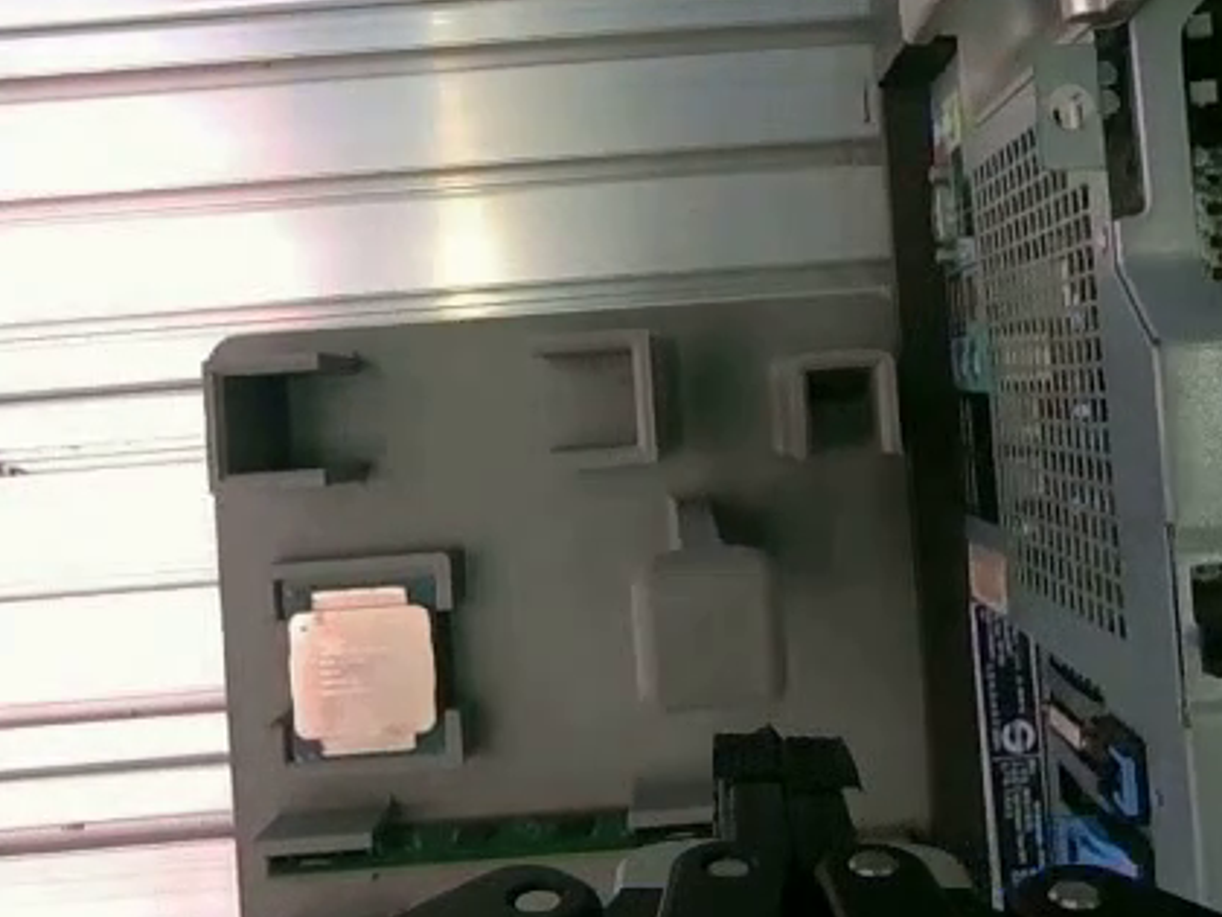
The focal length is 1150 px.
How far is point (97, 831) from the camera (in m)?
0.360
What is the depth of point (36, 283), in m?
0.365
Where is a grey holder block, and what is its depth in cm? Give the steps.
Position in the image: (833, 400)
Edge pixels: (775, 408), (897, 400)
Span in pixels = sqrt((897 - 775)^2 + (408 - 400)^2) = 122 px
True span ≈ 3.5 cm
Depth = focal length * true span / span in pixels = 1150 * 3.5 / 122 = 33.0 cm
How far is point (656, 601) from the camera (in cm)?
22.3
